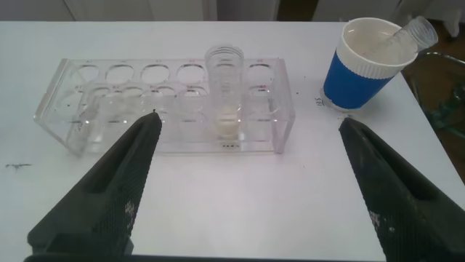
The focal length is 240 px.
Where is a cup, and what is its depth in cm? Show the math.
Pixel: (357, 77)
Opposite edges: (340, 40), (381, 86)
Size in the image = sqrt((381 - 340)^2 + (86 - 40)^2) = 62 px
True size ≈ 6.9 cm
Depth = focal length * true size / size in the image = 240 * 6.9 / 62 = 26.7 cm
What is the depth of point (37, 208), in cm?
23.4
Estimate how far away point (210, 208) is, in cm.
23.9
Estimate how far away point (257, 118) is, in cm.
23.3
